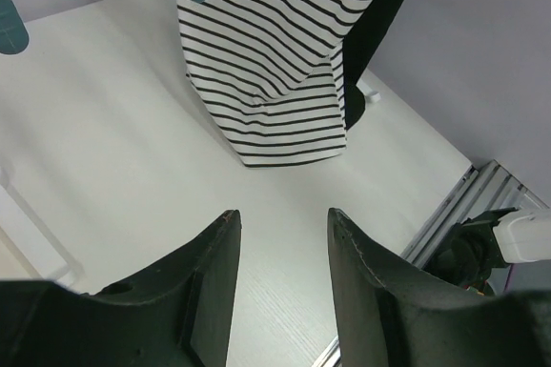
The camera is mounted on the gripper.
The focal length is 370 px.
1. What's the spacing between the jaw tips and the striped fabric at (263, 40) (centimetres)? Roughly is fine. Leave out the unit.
45
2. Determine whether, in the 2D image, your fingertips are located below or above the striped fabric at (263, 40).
below
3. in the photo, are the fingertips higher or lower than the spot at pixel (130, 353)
higher
